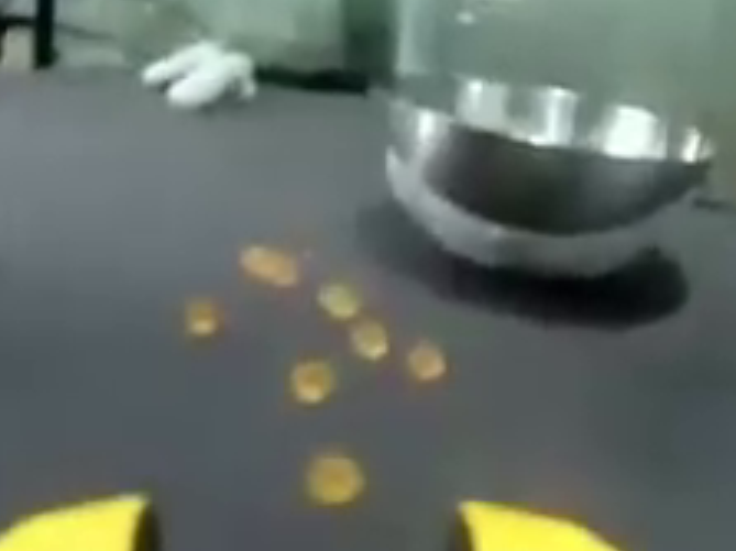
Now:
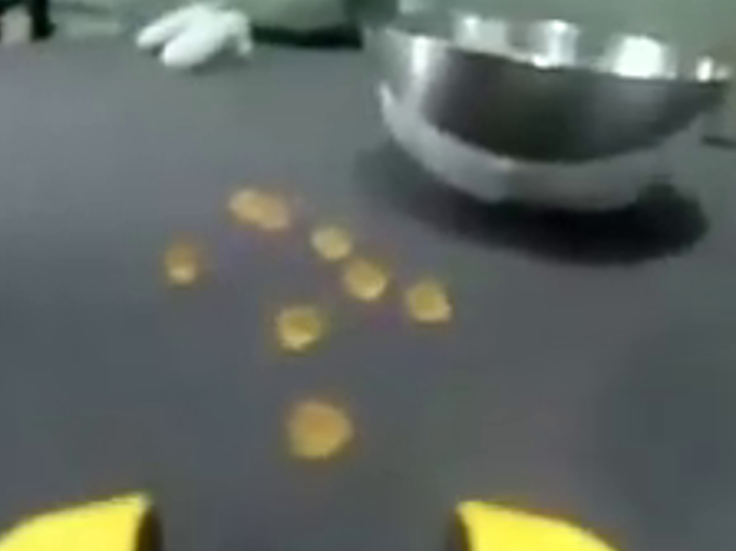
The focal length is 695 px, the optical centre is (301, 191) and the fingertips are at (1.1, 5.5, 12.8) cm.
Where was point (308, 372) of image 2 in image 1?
[319, 424]
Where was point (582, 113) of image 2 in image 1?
[574, 191]
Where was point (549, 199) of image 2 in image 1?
[543, 265]
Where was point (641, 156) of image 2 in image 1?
[628, 231]
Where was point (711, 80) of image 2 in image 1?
[697, 161]
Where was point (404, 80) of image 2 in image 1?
[409, 146]
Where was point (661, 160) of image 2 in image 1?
[649, 230]
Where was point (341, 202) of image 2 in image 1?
[347, 261]
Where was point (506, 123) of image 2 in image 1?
[504, 195]
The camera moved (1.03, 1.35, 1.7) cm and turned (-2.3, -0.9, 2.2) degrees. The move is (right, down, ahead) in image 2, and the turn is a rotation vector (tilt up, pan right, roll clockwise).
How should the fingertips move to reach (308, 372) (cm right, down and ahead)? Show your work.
In image 1: (319, 424)
Lens distortion: small
Without the rotation = (319, 424) rotated by (2.3, 0.9, -2.2) degrees = (338, 392)
Disparity in x = 338 - 308 = 30 px
Pixels from centre = 338 - 301 = 37 px
Depth = (focal length * move right - pixels from centre * move ahead) / disparity = (695 * 1.03 - 37 * 1.7) / 30 = (715.85 - 62.9) / 30 = 652.95 / 30 = 21.8 cm
Right of the camera = (x - centre x) * depth / focal length = (308 - 301) * 21.8 / 695 = 0.2 cm
Down from the camera = (y - centre y) * depth / focal length = (372 - 191) * 21.8 / 695 = 5.7 cm
From the fingertips = (right, down, depth) - fingertips = (0.2, 5.7, 21.8) - (1.1, 5.5, 12.8) = (-0.9, 0.2, 9.0) cm
Would closing now pinch that exact spot? no
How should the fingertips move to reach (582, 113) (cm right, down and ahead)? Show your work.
In image 1: (574, 191)
Lens distortion: too large to triangulate
Estimated depth ≈ 26.9 cm
Right of the camera ≈ 11.6 cm
Down from the camera ≈ -3.2 cm
From the fingertips = (right, down, depth) - fingertips = (11.6, -3.2, 26.9) - (1.1, 5.5, 12.8) = (10.5, -8.7, 14.1) cm
Would closing now pinch that exact spot? no
